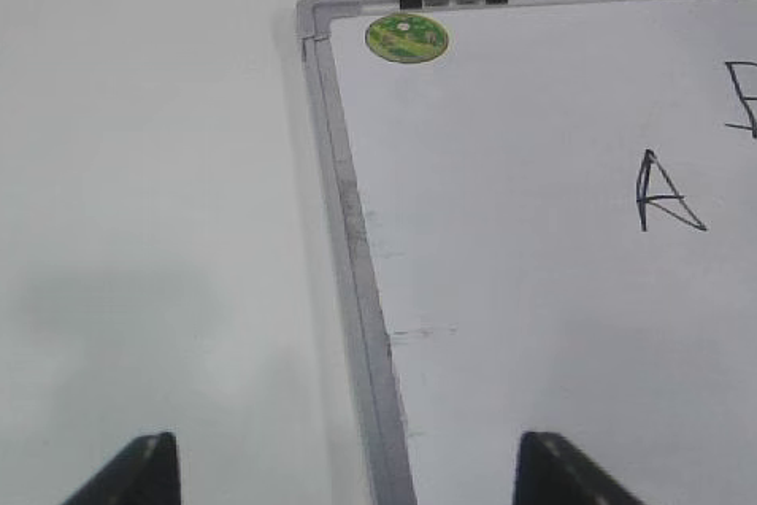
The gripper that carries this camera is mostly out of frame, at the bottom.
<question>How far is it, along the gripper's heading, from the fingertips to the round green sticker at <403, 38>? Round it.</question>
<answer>About 43 cm along the axis.</answer>
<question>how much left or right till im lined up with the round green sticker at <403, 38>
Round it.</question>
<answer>Probably 4 cm right.</answer>
